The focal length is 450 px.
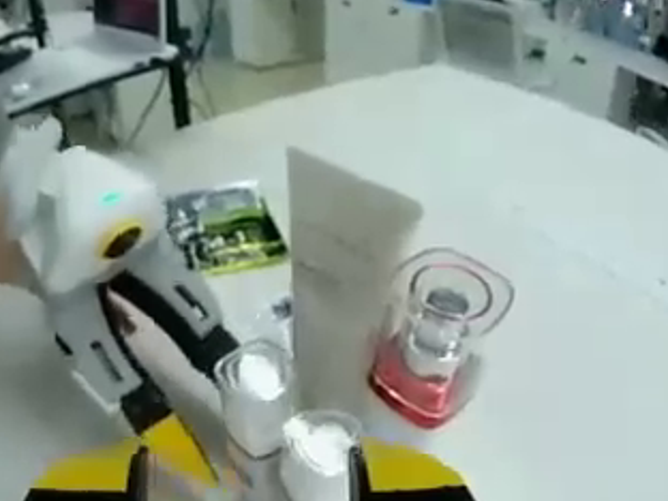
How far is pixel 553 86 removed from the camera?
2024 millimetres

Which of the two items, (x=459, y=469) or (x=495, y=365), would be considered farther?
(x=495, y=365)

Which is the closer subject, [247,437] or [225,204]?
[247,437]

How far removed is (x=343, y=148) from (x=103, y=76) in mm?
349

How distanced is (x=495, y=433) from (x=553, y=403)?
0.192 ft

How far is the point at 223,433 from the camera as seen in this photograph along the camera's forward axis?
270 millimetres

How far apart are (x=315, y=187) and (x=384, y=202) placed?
0.03 meters

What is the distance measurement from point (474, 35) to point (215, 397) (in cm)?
194.5

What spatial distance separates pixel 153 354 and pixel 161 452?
12.5cm

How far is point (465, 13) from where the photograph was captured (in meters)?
1.75

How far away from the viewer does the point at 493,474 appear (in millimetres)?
254

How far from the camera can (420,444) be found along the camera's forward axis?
0.530 feet

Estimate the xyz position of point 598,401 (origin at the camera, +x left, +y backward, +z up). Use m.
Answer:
(-0.212, -0.299, -0.114)

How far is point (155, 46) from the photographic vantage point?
580mm

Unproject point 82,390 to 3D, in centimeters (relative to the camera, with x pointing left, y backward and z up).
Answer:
(17.8, -28.1, -10.4)

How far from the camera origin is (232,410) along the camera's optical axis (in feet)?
0.56

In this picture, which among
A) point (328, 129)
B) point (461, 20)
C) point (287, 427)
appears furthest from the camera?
point (461, 20)

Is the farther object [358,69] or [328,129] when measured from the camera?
[358,69]

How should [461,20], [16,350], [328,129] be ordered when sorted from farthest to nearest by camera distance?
1. [461,20]
2. [328,129]
3. [16,350]

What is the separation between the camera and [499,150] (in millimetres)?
658

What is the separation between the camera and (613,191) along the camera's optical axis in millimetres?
588

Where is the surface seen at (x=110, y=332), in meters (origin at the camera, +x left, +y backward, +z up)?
(0.117, -0.216, -0.044)

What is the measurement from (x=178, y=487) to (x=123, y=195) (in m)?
0.17
